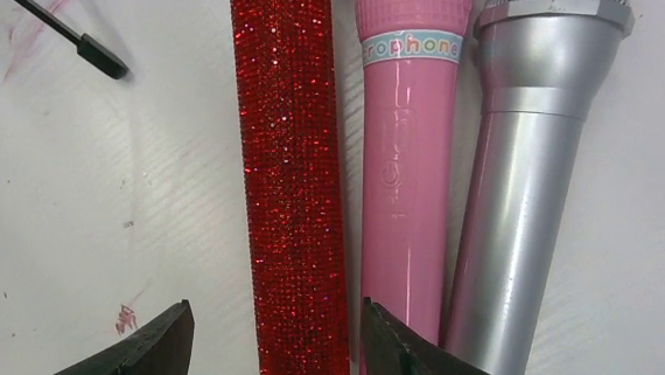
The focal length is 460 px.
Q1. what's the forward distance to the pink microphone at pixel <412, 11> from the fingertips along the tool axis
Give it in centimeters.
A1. approximately 8.2 centimeters

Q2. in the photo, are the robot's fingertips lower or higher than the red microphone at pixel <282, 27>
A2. lower

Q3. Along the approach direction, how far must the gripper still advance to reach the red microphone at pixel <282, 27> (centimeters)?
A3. approximately 8.7 centimeters

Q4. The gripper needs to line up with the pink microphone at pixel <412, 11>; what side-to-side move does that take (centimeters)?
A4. right by 4.7 centimeters

